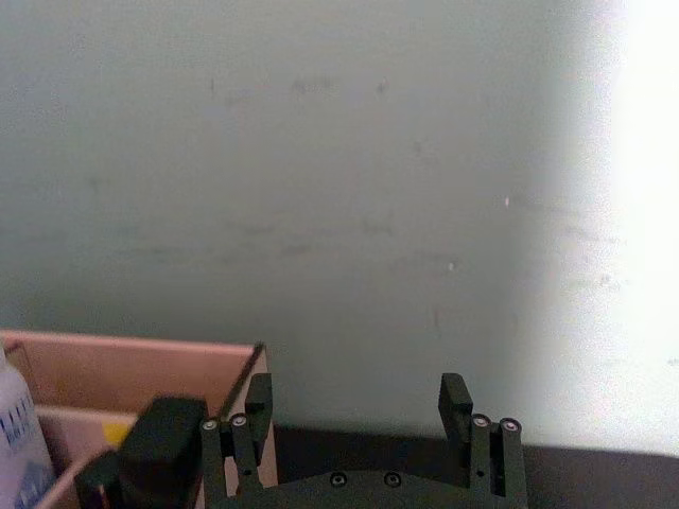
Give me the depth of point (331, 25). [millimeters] Measured from the camera, point (331, 25) is 274 millimeters away.
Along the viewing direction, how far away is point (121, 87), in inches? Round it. From where the picture was taken, point (121, 87) is about 12 inches away.
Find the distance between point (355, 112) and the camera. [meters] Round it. The camera sees point (355, 112) at a depth of 0.29 meters.
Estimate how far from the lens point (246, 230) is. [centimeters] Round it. Along the camera's viewing axis, point (246, 230) is 33 centimeters out.
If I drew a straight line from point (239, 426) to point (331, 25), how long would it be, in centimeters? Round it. In the real scene, point (239, 426) and point (331, 25) are separated by 25 centimeters, point to point.
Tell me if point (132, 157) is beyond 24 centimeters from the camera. Yep
